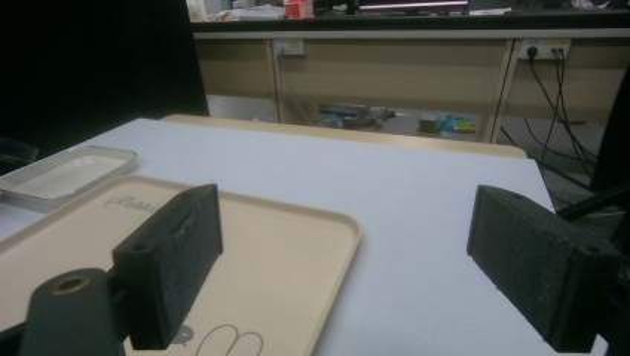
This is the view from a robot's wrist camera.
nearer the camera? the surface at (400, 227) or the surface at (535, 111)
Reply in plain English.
The nearer one is the surface at (400, 227).
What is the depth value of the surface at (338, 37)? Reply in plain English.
46.7 inches or so.
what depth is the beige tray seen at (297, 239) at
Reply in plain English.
14.3 inches, roughly.
